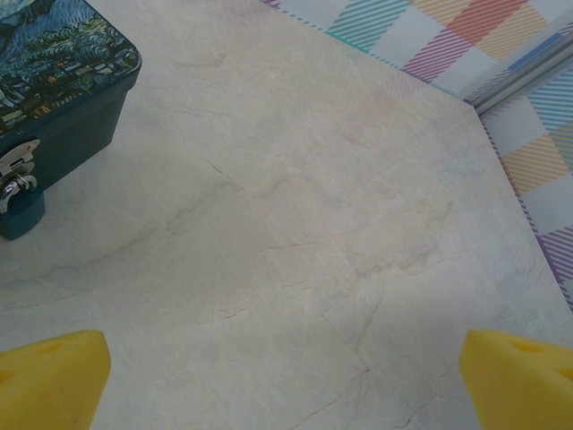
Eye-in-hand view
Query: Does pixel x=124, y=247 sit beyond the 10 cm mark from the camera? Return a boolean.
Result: True
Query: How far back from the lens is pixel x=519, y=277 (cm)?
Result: 50.5 cm.
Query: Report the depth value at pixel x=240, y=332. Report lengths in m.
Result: 0.236 m.
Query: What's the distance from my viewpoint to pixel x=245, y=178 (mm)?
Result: 295 mm.
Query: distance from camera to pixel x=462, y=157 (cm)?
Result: 57.2 cm.
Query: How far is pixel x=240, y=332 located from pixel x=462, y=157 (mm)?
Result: 498 mm.
